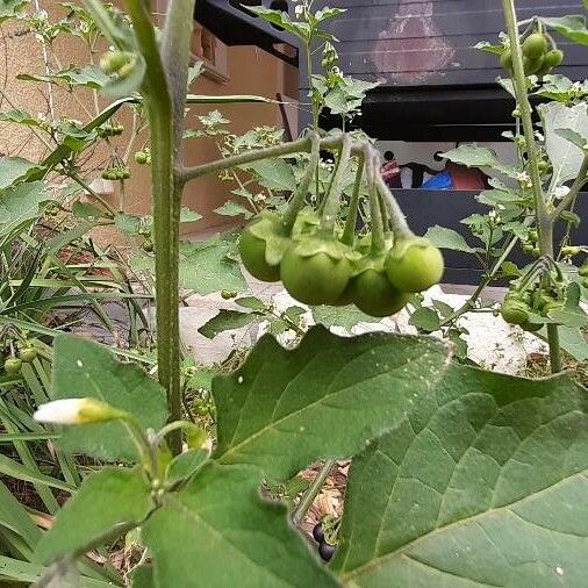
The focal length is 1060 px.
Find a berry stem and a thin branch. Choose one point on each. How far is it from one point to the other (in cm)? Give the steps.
Berry stem: pixel (374, 203), depth: about 12.8 cm
Thin branch: pixel (260, 155), depth: about 12.3 cm
Difference in the image plane: about 1.5 cm
Depth difference = 12.8 - 12.3 = 0.5 cm
Distance = sqrt(difference in the image plane^2 + depth difference^2) = sqrt(1.5^2 + 0.5^2) = 1.6 cm
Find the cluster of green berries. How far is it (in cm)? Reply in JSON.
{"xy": [339, 266], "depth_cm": 12.6}
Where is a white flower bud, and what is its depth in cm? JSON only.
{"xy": [76, 411], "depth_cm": 10.9}
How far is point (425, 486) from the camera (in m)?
0.137
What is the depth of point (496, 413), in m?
0.134
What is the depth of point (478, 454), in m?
0.134
